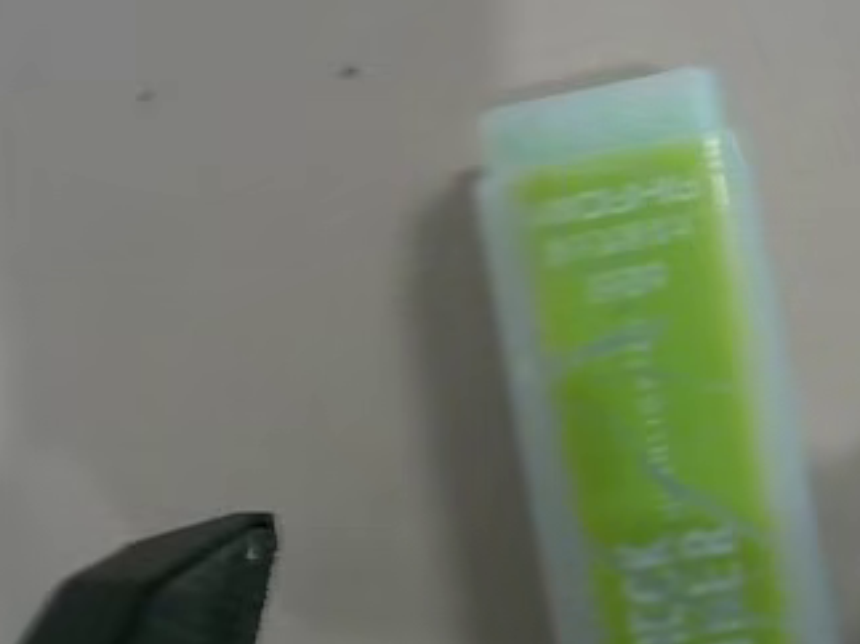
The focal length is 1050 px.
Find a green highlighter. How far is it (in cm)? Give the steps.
Location: (624, 243)
Edge pixels: (557, 626), (828, 579)
Size in pixels = sqrt((828 - 557)**2 + (626 - 579)**2) = 275 px
True size ~ 2.4 cm
Depth = focal length * true size / size in pixels = 1050 * 2.4 / 275 = 9.2 cm
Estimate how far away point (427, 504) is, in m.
0.108
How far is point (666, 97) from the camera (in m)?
0.091
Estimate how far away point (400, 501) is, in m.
0.108
